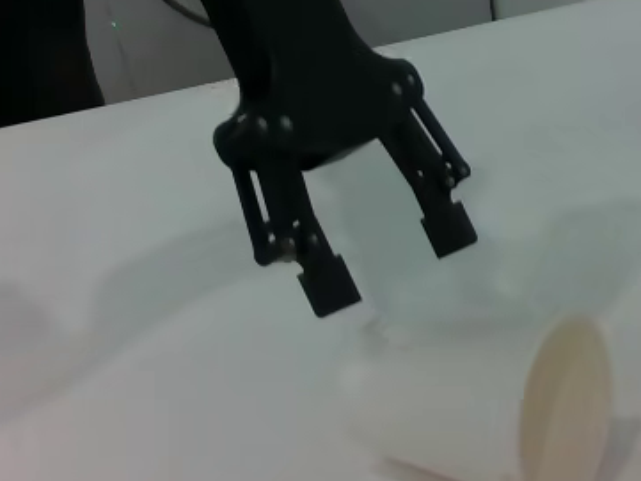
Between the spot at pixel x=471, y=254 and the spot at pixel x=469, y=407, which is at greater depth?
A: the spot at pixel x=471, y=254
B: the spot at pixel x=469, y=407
A

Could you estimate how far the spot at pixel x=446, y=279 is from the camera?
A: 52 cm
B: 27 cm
A

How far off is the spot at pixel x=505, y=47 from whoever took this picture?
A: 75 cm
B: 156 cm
A

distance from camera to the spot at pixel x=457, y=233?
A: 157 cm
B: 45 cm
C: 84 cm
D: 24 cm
B

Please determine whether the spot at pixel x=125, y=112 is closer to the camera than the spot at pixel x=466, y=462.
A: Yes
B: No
B

